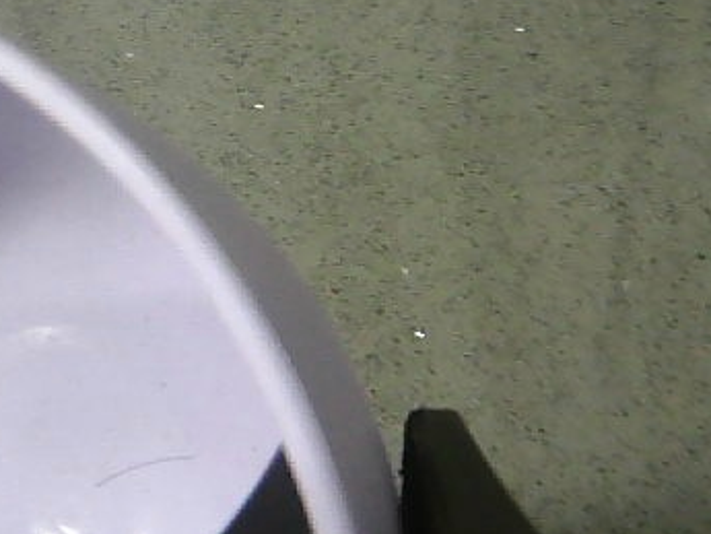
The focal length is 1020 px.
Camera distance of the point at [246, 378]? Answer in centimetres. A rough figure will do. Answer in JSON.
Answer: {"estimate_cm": 14}
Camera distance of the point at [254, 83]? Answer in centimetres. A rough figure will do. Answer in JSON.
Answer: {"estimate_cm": 59}
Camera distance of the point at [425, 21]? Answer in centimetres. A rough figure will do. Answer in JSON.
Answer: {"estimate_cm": 58}
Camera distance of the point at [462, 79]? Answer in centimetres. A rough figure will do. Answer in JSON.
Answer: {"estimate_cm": 55}
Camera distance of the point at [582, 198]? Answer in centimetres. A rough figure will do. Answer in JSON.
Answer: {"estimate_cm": 48}
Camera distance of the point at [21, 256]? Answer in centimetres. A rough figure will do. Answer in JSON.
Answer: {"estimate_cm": 15}
